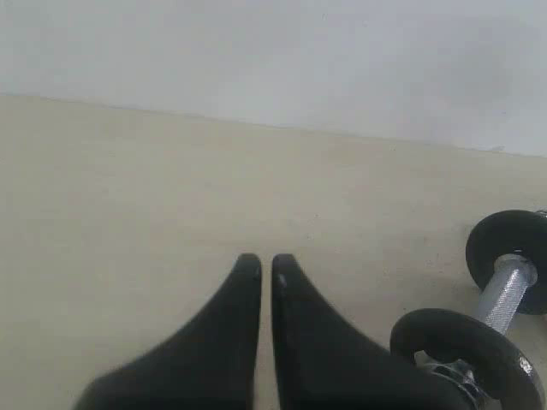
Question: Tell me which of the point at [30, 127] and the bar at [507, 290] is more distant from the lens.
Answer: The point at [30, 127] is farther.

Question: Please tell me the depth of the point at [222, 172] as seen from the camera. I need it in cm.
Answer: Approximately 53.5cm.

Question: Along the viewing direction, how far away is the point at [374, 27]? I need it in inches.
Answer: 23.3in or so.

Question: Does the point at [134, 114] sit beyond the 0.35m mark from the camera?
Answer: yes

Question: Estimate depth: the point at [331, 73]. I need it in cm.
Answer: 63.3cm from the camera.

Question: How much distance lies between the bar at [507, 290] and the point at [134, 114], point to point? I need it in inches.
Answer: Close to 21.6in.

